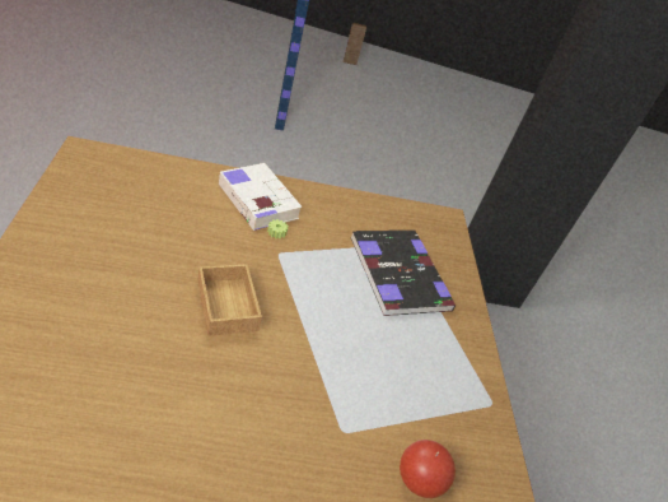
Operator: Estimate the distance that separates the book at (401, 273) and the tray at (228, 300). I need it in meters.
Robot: approximately 0.37 m
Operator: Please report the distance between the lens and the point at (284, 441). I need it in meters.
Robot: approximately 0.93 m
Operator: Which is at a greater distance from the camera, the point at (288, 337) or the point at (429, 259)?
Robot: the point at (429, 259)
